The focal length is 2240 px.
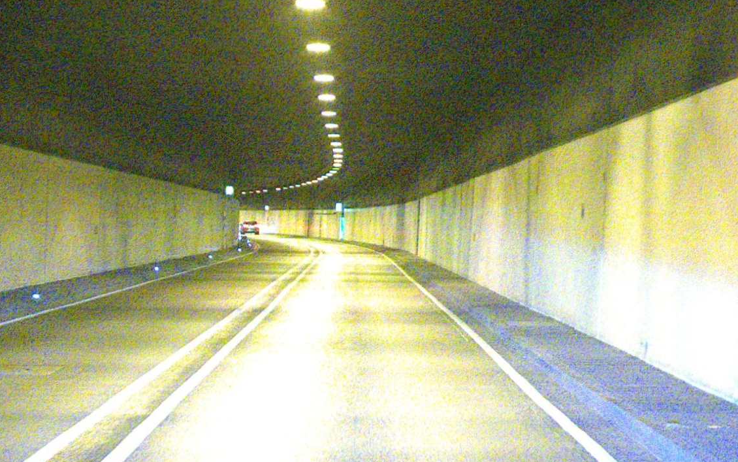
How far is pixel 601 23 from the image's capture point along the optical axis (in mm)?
31040

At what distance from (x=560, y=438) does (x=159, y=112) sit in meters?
50.6

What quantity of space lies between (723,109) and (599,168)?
35.0ft

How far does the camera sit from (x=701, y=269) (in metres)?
20.8

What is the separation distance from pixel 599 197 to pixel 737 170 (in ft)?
37.8

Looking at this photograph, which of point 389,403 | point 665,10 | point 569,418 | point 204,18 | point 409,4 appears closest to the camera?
point 569,418

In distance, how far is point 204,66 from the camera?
46854mm

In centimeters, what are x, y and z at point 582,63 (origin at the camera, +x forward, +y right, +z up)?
(3406, 325, 254)

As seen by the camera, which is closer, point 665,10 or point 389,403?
point 389,403

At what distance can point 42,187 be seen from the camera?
43.8 metres

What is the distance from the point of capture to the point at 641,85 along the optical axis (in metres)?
26.5

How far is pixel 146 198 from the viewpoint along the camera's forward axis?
211 ft

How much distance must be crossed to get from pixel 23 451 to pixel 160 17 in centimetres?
2156

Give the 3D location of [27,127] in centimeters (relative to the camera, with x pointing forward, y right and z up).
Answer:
(4154, -632, 189)

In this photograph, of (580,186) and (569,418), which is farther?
(580,186)

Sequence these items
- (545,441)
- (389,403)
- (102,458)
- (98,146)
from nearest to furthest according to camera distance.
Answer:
(102,458) → (545,441) → (389,403) → (98,146)

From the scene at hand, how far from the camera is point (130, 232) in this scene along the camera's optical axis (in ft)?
197

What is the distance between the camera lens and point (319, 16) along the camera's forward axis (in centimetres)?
3529

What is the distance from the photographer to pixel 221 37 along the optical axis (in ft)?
131

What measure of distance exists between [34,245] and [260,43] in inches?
240

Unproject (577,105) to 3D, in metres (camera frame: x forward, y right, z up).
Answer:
(34.70, 3.23, 1.94)

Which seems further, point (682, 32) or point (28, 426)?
point (682, 32)

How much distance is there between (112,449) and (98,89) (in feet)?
122
